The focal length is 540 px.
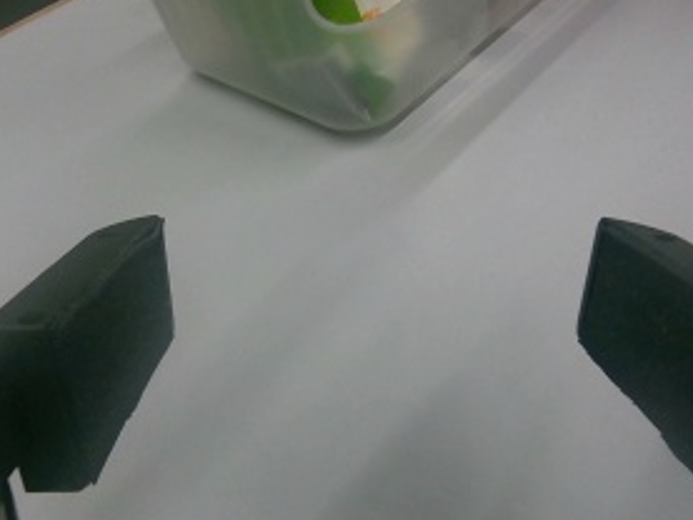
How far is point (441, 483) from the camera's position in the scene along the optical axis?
13.1 cm

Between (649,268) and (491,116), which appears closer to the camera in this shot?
(649,268)

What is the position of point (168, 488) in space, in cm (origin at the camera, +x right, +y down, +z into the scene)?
(-4.6, 6.0, 14.0)

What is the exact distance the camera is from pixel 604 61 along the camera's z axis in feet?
0.771

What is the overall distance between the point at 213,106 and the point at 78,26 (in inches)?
6.25

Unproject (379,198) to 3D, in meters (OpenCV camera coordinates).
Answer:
(0.012, -0.022, 0.200)

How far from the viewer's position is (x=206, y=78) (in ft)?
0.903

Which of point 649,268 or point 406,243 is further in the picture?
point 406,243

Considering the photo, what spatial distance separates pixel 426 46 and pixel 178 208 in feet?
0.377

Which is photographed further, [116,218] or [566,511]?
[116,218]

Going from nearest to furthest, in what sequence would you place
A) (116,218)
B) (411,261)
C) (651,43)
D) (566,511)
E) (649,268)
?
(649,268) → (566,511) → (411,261) → (116,218) → (651,43)

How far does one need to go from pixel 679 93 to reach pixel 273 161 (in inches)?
6.39

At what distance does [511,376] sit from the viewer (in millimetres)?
146

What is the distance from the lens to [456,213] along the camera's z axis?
0.189m

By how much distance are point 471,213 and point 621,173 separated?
0.055 meters

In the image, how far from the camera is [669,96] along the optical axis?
0.213m

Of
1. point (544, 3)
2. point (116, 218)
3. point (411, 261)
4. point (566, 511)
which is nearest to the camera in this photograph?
point (566, 511)

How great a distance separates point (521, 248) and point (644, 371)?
0.089 meters

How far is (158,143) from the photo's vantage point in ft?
0.801

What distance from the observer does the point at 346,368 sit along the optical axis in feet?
0.509

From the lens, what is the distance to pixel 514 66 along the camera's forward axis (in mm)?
242

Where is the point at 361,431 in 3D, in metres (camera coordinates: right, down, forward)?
(0.004, 0.045, 0.142)

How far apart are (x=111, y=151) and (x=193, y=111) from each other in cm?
4.2
